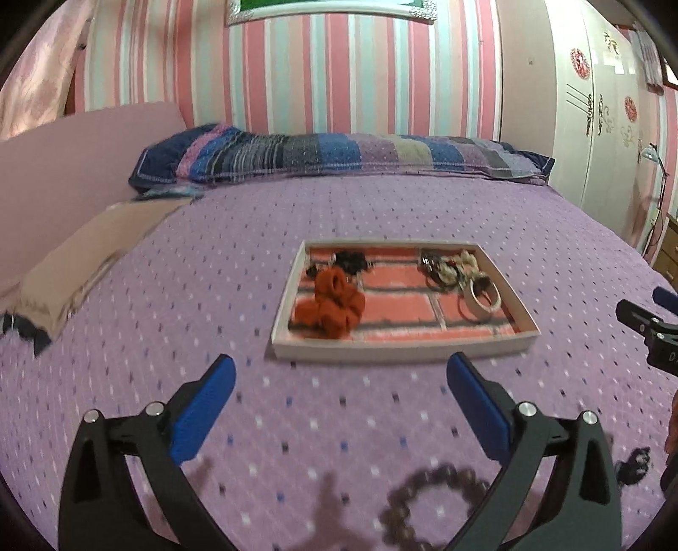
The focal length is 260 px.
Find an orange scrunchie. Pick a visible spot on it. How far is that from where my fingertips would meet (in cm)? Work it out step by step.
Where the fingertips would meet: pixel (339, 346), depth ≈ 13.1 cm
Orange scrunchie: pixel (340, 316), depth ≈ 29.4 cm
Forward = object depth - fingertip depth = 29.4 - 13.1 = 16.3 cm
Right of the fingertips ≈ 0.1 cm
Down from the fingertips ≈ 0.9 cm
Total distance = √(forward² + right² + down²) = √(16.3² + 0.1² + 0.9²) = 16.3 cm
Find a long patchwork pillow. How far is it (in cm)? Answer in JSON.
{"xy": [206, 155], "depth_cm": 103.5}
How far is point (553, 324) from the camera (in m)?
0.310
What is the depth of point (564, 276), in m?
0.414
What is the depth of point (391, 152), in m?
1.027
